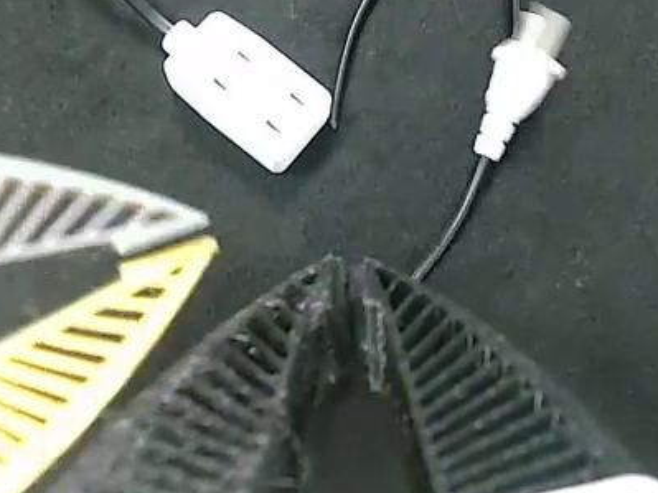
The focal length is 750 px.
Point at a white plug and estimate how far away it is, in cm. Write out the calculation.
Pixel: (225, 70)
Endpoints: (172, 29), (310, 139)
Span in the image = √((310 - 172)² + (139 - 29)²) = 176 px
Real span ≈ 5.8 cm
Distance = focal length × real span / span in the image = 750 × 5.8 / 176 = 24.7 cm
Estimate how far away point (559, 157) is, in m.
0.275
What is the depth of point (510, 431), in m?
0.092
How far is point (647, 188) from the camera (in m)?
0.279
